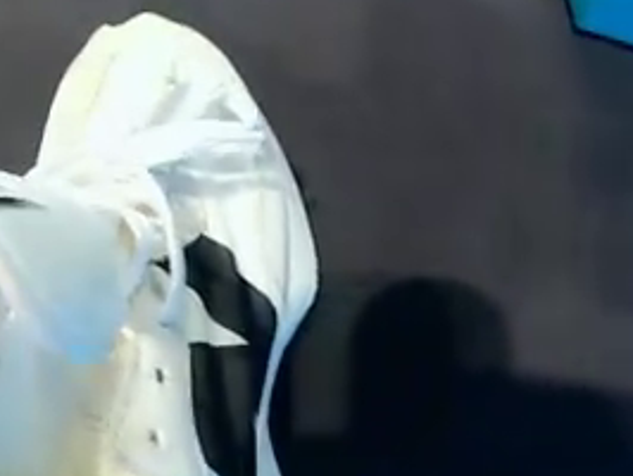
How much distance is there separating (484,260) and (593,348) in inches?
2.67

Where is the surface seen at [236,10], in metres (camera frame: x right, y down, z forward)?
(-0.035, -0.124, 0.250)

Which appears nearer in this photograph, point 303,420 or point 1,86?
point 303,420

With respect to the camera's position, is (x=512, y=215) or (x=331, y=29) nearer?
(x=512, y=215)

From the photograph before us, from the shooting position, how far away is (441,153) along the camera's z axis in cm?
22.7

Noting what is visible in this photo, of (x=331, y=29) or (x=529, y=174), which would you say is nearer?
(x=529, y=174)

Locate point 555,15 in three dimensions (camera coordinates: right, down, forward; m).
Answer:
(0.140, -0.125, 0.239)

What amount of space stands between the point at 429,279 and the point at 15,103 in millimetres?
247

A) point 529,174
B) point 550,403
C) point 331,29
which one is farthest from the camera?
point 331,29

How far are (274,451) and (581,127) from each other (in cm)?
21.6

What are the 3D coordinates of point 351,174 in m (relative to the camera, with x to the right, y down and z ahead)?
(0.016, -0.029, 0.227)

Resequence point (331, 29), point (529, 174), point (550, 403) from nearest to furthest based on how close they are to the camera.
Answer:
point (550, 403) < point (529, 174) < point (331, 29)

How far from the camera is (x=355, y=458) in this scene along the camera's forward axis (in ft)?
0.67

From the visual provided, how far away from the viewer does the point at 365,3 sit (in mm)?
246

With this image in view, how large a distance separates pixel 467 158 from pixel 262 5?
130 mm

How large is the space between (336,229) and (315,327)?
4.4 centimetres

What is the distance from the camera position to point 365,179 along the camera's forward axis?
0.23 meters

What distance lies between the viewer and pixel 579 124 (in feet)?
0.74

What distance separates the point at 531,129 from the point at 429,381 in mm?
129

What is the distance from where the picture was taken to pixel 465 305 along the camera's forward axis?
0.698 ft

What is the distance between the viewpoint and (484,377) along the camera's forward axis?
0.21 meters

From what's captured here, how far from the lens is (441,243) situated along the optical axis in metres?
0.22

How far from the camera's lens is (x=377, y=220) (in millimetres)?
223
